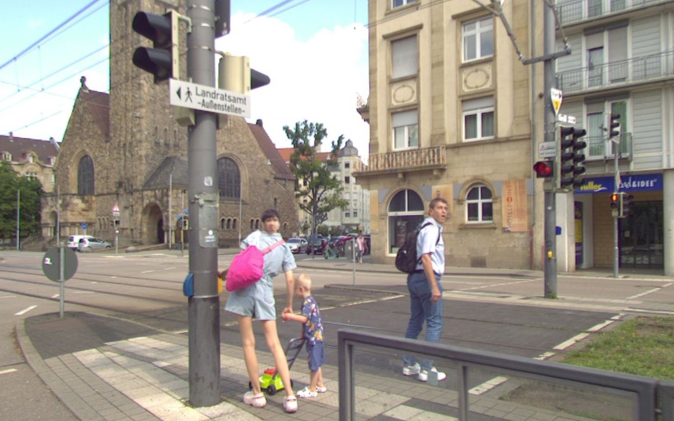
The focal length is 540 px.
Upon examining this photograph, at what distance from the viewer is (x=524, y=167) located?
2345cm

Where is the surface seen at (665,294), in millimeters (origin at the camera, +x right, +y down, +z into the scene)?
(7951, 1991, 13243)

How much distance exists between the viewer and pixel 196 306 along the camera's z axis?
36.4 ft

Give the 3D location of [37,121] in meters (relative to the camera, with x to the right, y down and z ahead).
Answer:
(-13.12, -3.80, 23.57)

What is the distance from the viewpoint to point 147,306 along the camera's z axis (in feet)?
35.8

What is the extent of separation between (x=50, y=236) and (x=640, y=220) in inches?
2600

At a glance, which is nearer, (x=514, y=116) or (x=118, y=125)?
(x=514, y=116)

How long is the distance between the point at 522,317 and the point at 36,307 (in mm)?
9317

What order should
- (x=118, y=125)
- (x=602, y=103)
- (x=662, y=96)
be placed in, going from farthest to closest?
(x=118, y=125)
(x=602, y=103)
(x=662, y=96)

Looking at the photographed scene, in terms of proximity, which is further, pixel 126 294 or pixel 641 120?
pixel 641 120

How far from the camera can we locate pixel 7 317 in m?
9.40

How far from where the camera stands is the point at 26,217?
75202mm

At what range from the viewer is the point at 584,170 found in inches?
475

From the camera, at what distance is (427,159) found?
25.9 metres

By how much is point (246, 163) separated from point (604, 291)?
217 feet

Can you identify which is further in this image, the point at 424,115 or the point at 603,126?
the point at 424,115

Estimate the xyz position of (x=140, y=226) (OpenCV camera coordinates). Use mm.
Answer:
(-22467, 1807, 61517)

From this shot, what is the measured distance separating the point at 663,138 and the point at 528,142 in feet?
16.2

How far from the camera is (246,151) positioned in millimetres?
76780

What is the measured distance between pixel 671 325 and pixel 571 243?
14.8 meters

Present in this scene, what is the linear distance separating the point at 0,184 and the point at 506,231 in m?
73.3

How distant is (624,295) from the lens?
41.5 ft

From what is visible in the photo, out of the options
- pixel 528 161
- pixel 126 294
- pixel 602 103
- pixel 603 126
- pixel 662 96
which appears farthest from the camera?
pixel 528 161
